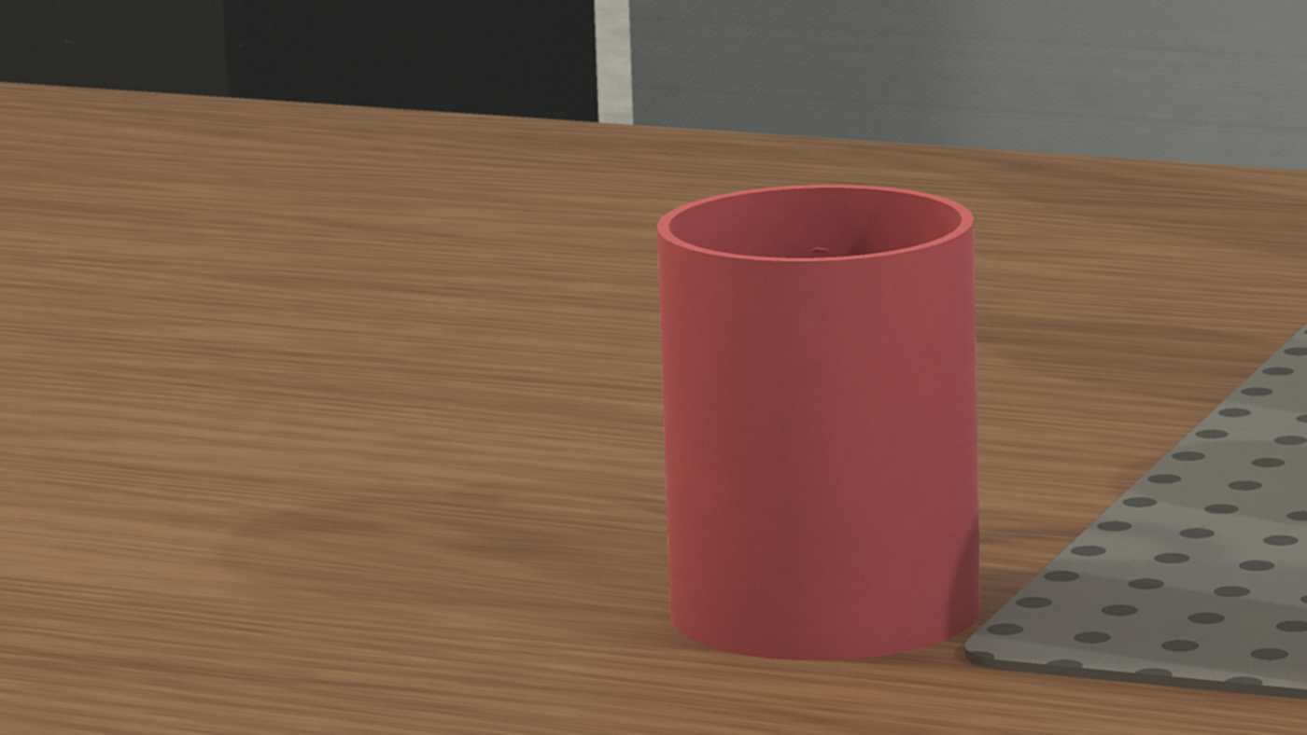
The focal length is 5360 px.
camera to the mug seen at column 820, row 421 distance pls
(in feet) 4.5ft
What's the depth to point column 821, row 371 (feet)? 4.5ft
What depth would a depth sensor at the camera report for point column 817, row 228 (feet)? 4.8ft
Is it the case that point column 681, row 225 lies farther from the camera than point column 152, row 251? No
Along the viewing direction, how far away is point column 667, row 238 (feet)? 4.6ft
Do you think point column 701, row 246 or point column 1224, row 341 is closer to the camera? Point column 701, row 246
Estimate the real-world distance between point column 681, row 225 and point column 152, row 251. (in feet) 1.5ft
